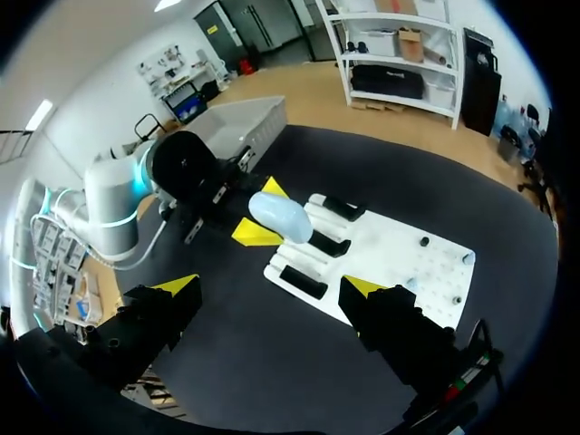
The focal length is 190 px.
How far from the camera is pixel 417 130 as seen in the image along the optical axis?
1.209 m

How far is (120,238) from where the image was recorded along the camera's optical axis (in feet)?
0.797

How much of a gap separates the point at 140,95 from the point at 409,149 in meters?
4.074

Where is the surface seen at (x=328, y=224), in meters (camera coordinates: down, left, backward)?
(0.019, -0.077, -0.283)

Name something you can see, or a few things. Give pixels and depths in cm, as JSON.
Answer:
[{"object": "case", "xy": [282, 218], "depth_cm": 13.7}, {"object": "board", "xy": [399, 255], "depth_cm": 21.7}]

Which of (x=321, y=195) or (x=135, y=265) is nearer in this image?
(x=321, y=195)

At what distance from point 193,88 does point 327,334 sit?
13.124 feet

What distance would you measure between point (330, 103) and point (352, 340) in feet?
7.013

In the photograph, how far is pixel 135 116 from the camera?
2504 millimetres

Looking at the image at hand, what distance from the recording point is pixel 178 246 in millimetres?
383

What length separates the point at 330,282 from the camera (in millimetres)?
237

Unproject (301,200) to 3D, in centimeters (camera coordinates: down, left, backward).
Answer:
(-1.9, -4.1, -33.1)

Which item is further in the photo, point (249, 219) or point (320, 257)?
point (320, 257)

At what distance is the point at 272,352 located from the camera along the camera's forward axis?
213 mm

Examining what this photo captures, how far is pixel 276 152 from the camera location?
42.7cm

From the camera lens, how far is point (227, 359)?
0.732ft

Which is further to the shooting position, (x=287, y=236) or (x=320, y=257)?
(x=320, y=257)

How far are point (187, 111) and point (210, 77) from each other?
4.350 ft
